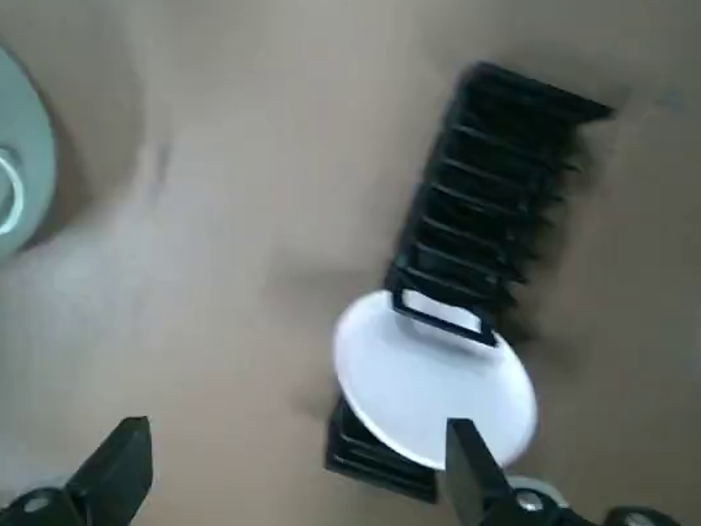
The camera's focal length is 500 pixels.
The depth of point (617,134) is 48.8 centimetres.
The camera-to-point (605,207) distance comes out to 50.5 centimetres.
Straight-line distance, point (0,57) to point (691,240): 68.8 centimetres.
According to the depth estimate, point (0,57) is 44.1 centimetres from the camera.
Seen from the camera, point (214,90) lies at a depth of 47.9 centimetres.
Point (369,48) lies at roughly 47.0 centimetres from the camera.
